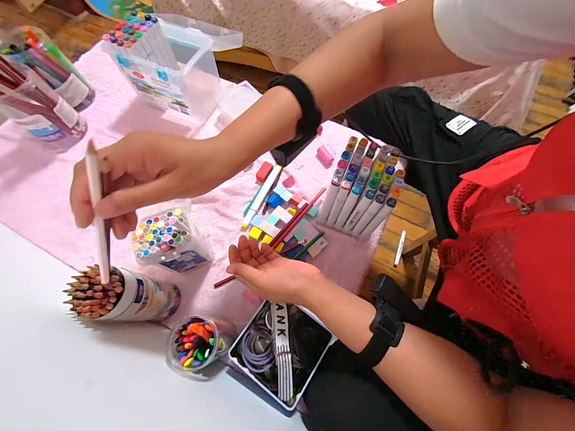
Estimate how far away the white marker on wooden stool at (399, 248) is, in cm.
96.4
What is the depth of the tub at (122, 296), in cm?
36.0
